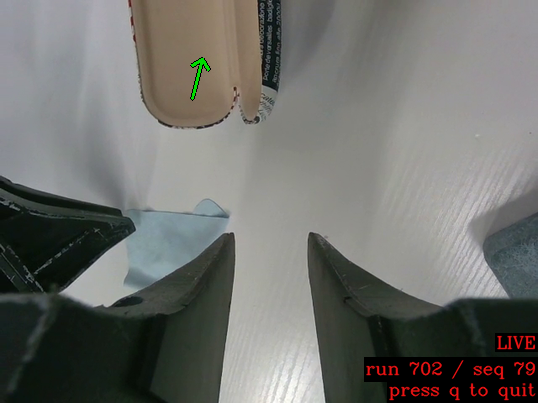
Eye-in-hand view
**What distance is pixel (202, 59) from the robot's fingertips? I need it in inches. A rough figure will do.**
approx. 6in

